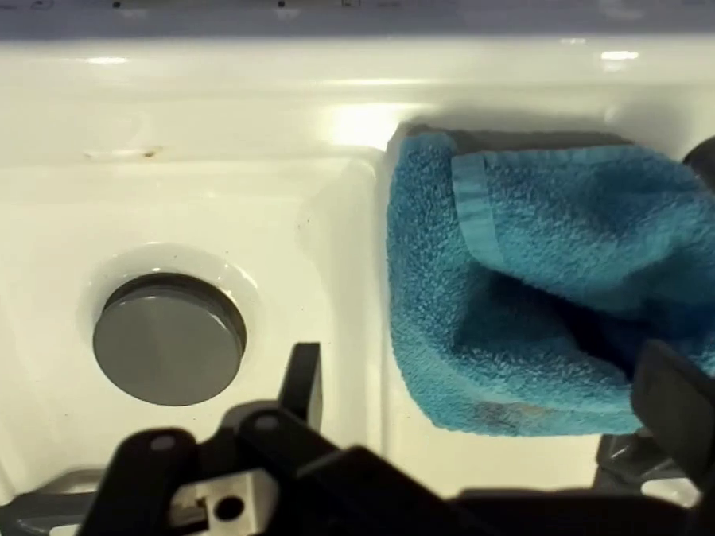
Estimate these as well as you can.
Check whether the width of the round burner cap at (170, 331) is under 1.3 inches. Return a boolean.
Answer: false
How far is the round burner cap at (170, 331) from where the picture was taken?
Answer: Around 12.5 inches.
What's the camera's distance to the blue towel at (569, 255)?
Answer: 9.6 inches, roughly.
